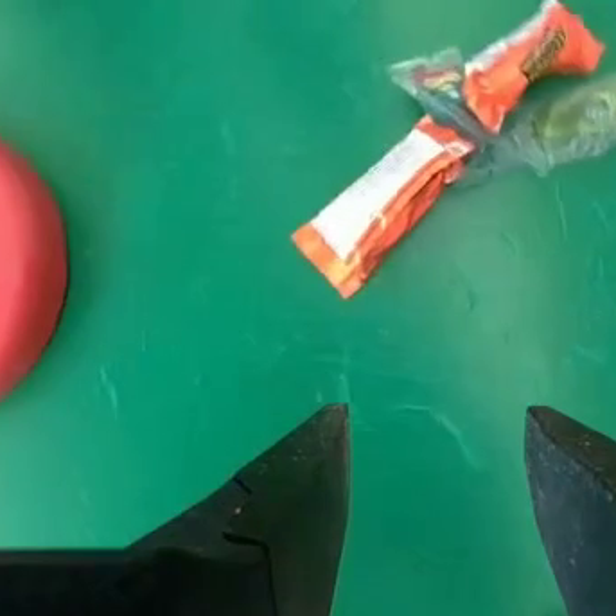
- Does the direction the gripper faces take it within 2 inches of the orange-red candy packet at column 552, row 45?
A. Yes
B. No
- B
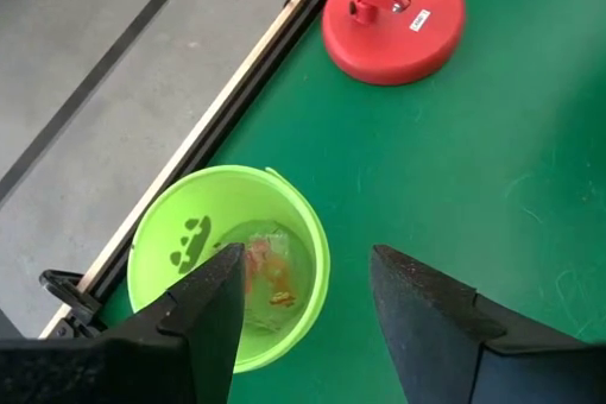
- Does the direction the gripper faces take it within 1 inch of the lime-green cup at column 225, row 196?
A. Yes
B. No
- B
